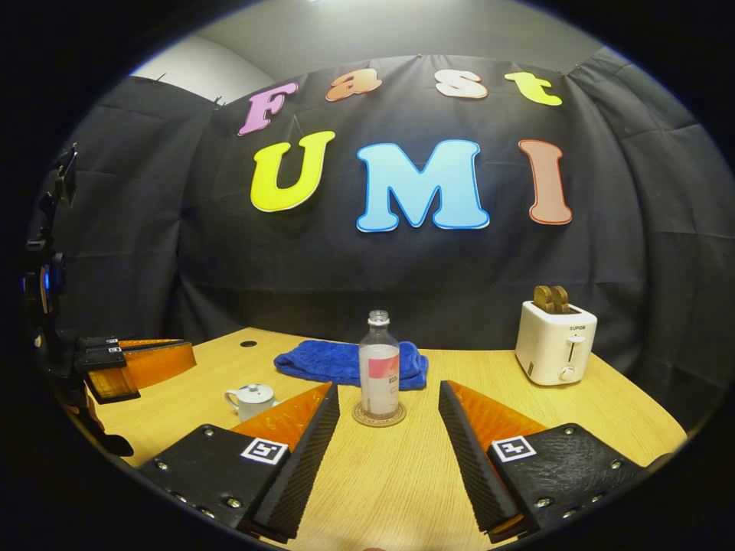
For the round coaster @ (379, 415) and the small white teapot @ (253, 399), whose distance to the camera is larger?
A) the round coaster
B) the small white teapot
A) the round coaster

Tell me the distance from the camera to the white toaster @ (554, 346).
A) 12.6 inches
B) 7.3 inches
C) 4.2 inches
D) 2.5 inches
A) 12.6 inches

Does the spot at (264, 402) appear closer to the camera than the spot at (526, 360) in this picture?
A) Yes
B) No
A) Yes

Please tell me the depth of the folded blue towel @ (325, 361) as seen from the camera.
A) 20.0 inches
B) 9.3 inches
A) 20.0 inches

